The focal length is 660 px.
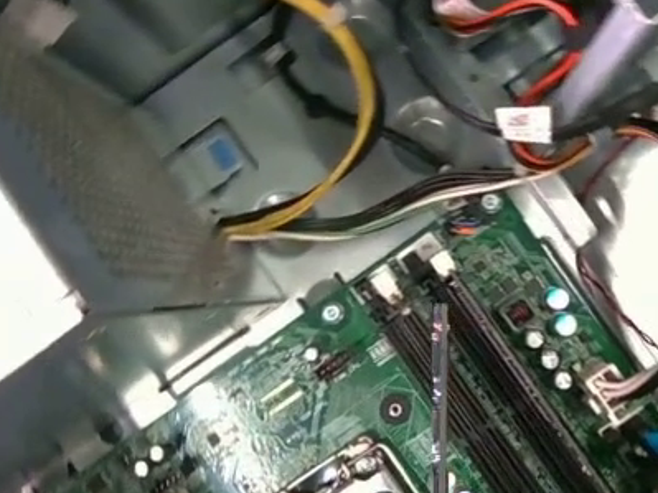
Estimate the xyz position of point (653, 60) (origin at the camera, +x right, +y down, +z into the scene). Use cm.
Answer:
(10.1, -5.8, 19.7)

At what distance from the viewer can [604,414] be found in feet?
0.69

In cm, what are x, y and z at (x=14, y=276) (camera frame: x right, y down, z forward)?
(-5.2, 0.5, 11.4)

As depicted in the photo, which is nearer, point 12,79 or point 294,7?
point 12,79

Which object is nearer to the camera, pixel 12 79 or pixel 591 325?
pixel 12 79

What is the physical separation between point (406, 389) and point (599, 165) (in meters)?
0.12

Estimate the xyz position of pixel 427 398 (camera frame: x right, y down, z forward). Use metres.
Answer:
(0.037, 0.057, 0.241)

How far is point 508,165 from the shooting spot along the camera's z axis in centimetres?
25.2

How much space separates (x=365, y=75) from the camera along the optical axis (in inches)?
7.75

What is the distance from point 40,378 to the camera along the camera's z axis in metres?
0.13

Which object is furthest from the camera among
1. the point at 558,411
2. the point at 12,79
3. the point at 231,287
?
the point at 558,411

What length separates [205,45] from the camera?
0.27 meters

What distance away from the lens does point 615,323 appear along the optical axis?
0.24 metres

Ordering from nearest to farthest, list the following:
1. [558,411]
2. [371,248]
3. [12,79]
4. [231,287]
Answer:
1. [12,79]
2. [231,287]
3. [558,411]
4. [371,248]

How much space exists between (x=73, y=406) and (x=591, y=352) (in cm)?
17.3

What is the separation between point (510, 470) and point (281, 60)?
181 millimetres

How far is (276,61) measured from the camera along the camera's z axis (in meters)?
0.27

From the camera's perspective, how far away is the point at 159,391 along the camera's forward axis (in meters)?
0.26

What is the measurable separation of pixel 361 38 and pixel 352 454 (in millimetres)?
162

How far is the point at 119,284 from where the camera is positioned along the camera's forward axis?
131 mm

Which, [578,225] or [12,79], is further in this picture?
[578,225]

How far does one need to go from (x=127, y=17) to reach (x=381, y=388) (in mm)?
154

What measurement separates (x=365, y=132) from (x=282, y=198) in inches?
2.69
